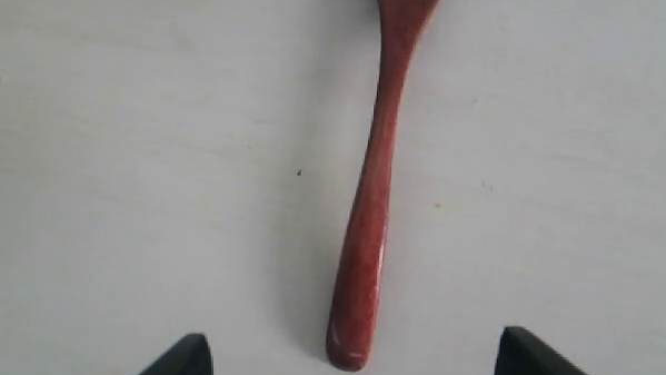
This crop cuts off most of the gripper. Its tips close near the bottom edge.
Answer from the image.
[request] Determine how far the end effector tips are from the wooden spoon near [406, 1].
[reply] 0.120 metres in a straight line.
